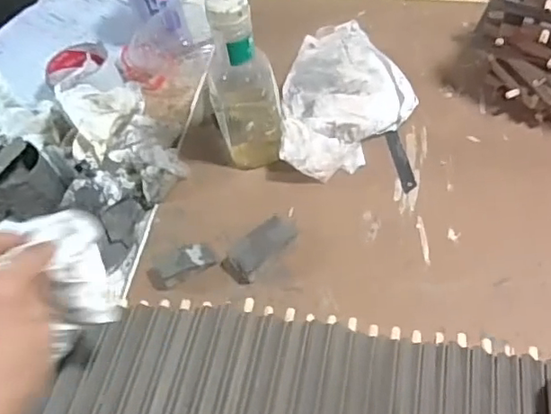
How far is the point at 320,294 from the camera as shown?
584mm

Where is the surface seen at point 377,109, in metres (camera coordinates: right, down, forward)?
(0.129, -0.120, 0.698)

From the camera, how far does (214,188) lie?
2.249 ft

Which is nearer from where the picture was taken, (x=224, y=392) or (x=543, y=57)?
(x=224, y=392)

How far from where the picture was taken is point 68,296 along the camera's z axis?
41.3 centimetres

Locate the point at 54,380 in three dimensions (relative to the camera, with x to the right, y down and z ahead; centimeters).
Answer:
(-16.6, 13.4, 45.8)

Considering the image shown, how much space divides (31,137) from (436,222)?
50.0 centimetres

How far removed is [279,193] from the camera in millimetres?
673

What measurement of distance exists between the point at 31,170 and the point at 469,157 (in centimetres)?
50.6

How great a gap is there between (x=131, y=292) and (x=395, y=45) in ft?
1.612

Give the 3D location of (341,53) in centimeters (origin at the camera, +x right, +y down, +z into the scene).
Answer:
(8.7, -19.2, 72.2)

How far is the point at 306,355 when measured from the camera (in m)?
0.444

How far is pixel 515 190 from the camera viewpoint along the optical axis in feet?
2.062

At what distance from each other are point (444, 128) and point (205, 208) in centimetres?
30.9

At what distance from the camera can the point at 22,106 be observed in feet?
2.613

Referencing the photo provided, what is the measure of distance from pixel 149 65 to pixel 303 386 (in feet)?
1.881

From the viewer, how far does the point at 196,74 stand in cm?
83.5

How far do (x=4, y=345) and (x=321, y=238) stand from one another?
34.7 centimetres

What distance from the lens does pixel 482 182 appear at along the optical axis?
2.097ft

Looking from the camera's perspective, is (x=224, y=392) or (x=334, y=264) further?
(x=334, y=264)
